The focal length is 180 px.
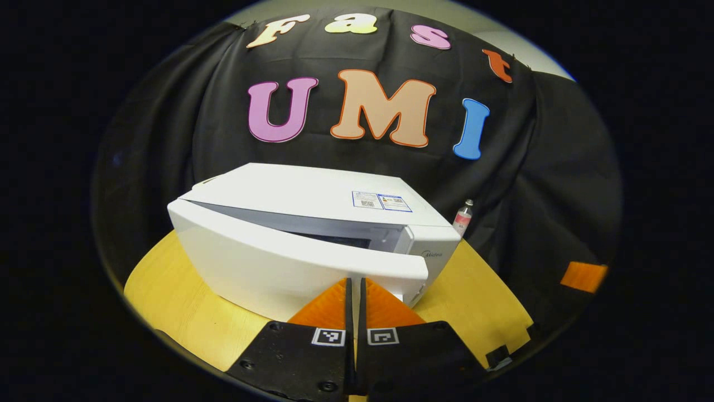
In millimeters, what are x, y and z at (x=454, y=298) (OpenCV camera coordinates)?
(246, 264, 335)

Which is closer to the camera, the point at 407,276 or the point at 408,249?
the point at 407,276

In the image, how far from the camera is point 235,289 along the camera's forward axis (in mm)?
169

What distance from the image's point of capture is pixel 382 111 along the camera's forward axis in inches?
19.81

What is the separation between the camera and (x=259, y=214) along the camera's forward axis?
183mm

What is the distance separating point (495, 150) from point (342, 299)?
0.798 meters

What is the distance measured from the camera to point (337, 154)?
0.589 meters

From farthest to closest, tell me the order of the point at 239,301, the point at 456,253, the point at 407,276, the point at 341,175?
the point at 456,253
the point at 341,175
the point at 239,301
the point at 407,276

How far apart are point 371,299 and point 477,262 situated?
0.557m

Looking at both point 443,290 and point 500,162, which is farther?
point 500,162

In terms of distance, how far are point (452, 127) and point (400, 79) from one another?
0.877ft

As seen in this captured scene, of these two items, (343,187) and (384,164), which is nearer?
(343,187)

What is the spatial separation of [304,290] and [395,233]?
0.126 metres

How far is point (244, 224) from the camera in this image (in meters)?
0.142

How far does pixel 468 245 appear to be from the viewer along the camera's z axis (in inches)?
22.16

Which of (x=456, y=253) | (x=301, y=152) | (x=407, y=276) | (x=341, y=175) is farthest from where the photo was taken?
(x=301, y=152)

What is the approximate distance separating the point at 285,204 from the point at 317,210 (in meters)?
0.042

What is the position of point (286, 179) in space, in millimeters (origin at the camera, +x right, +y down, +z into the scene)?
(-120, -51, 289)

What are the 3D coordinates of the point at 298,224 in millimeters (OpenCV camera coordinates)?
(-65, 24, 192)

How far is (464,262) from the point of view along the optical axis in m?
0.469

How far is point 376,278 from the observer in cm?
13.2

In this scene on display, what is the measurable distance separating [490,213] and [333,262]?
87.9 centimetres

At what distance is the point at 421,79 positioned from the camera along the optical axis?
430 millimetres
